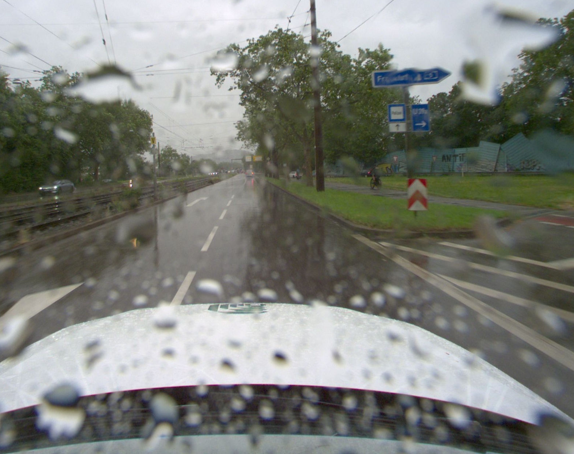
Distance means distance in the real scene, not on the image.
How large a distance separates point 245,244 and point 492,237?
5352 millimetres

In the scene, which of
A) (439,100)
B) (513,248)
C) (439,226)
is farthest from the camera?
(439,100)

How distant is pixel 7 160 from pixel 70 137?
13309mm

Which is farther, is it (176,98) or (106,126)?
(106,126)

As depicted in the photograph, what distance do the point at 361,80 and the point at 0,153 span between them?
40.0 metres

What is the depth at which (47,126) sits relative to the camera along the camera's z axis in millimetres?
41454

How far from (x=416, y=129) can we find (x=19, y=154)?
41.7 m

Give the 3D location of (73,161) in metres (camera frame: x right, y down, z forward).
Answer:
(-32.00, -9.34, 47.88)

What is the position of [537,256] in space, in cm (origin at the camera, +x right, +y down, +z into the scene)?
(403, 40, 671)

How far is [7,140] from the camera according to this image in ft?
108

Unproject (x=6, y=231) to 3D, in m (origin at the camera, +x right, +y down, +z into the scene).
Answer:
(-8.18, 0.20, 9.30)

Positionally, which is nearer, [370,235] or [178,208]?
[370,235]

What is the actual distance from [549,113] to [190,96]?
41443mm

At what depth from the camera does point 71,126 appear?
50492 millimetres

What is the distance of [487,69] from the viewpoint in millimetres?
11294

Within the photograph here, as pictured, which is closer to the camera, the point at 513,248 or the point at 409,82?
the point at 513,248

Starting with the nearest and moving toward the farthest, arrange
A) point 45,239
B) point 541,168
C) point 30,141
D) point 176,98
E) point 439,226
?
point 45,239
point 439,226
point 176,98
point 30,141
point 541,168

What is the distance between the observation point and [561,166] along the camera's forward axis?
148 ft

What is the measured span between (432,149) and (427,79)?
162 feet

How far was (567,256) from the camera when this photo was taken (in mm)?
6835

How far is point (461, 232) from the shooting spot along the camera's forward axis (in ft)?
27.9

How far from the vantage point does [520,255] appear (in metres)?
6.82

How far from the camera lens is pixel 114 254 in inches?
249
